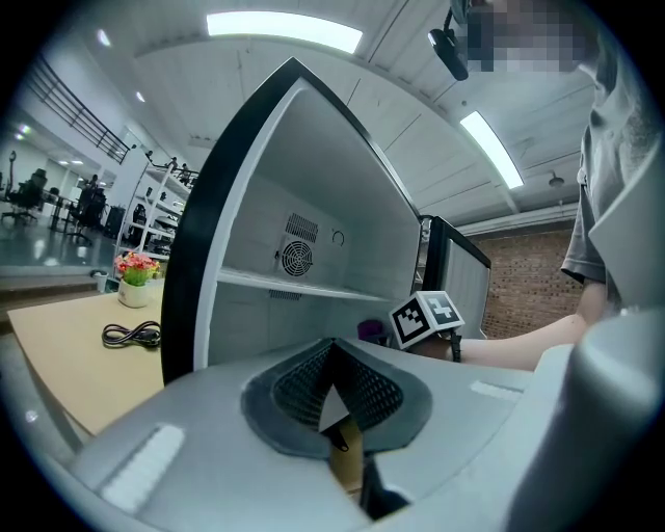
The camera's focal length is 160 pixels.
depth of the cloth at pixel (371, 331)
Close to 337 millimetres.
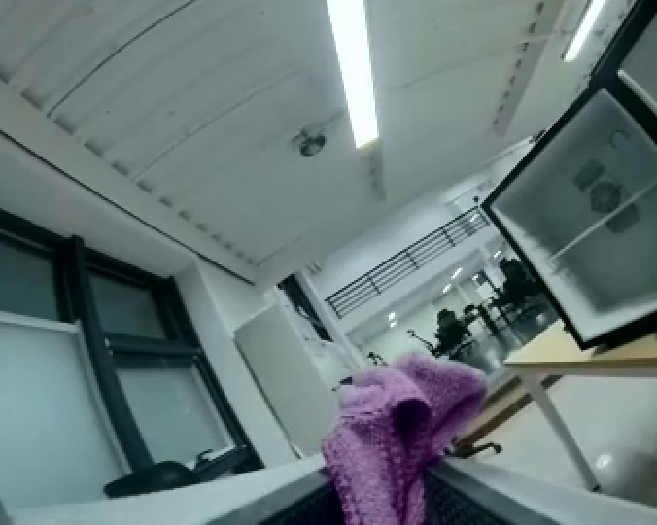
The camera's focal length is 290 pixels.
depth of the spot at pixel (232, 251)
Close to 3143 millimetres.
